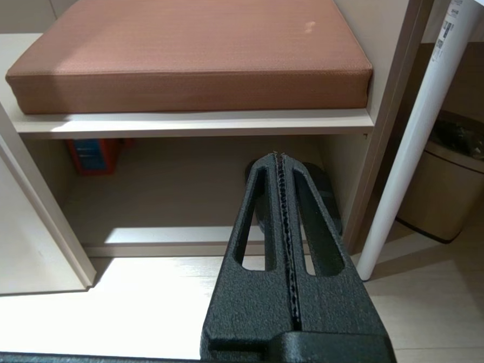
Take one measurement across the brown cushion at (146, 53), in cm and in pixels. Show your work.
Actual size ≈ 66.4 cm
Edge pixels: (21, 56), (361, 50)
Size in pixels = √((361 - 21)² + (56 - 50)²) = 340 px
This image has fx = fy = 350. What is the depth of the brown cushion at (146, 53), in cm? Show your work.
Distance = focal length × actual size / size in pixels = 350 × 66.4 / 340 = 68.4 cm
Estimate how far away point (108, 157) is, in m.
1.039
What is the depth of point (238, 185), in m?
1.028
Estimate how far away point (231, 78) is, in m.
0.642
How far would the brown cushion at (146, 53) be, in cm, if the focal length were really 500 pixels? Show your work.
Distance = focal length × actual size / size in pixels = 500 × 66.4 / 340 = 97.6 cm
